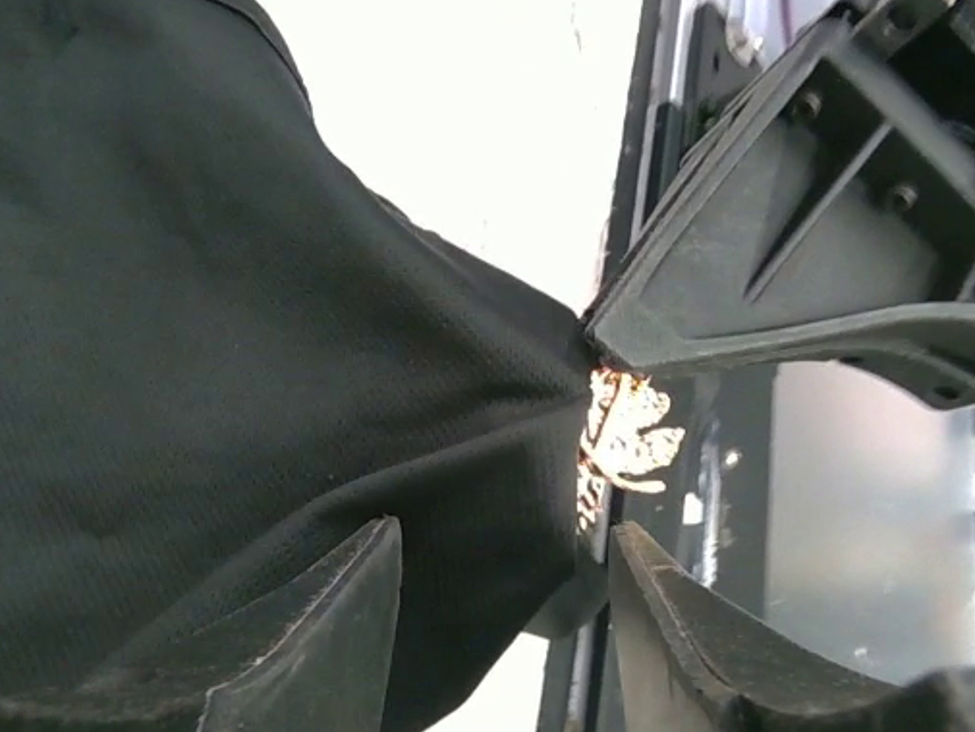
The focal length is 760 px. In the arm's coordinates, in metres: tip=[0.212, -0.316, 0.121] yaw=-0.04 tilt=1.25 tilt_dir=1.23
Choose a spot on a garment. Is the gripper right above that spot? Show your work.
Garment: pixel (126, 223)
Spot straight below the gripper: (274, 574)
Error right in the picture ≈ -0.056 m
Error up in the picture ≈ 0.092 m
Picture right, in the arm's axes = (cos(yaw), sin(yaw)) = (cos(-0.04), sin(-0.04)) = (0.999, -0.040)
Picture up, in the arm's axes = (-sin(yaw), cos(yaw)) = (0.040, 0.999)
Move = error right * picture right + error up * picture up = -0.056 * (0.999, -0.040) + 0.092 * (0.040, 0.999) = (-0.052, 0.094) m
New position = tip + move = (0.212, -0.316) + (-0.052, 0.094) = (0.160, -0.222) m
Distance to move = sqrt((-0.052)^2 + 0.094^2) = 0.107 m
Lined up (within 0.02 m)? 0.107 >= 0.02, so no
